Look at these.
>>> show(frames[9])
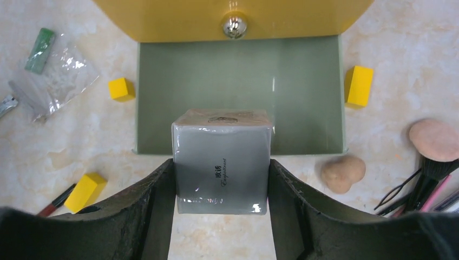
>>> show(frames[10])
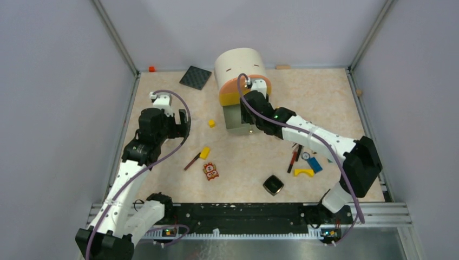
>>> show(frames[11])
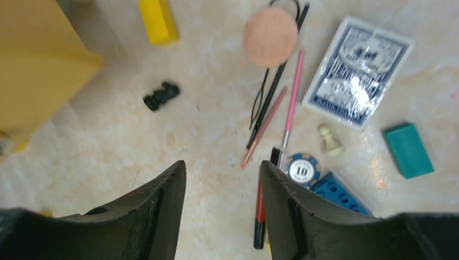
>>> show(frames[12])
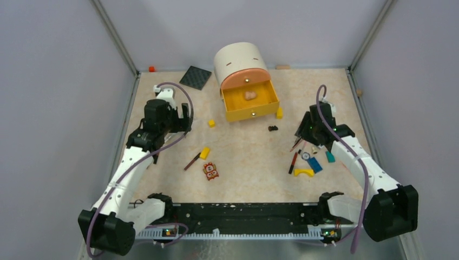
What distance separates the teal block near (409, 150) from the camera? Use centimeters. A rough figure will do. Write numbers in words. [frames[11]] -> twenty-two centimetres
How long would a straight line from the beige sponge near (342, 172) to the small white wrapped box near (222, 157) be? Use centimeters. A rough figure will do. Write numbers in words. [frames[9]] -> twenty-one centimetres
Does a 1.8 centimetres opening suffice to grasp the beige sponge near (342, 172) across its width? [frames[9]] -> no
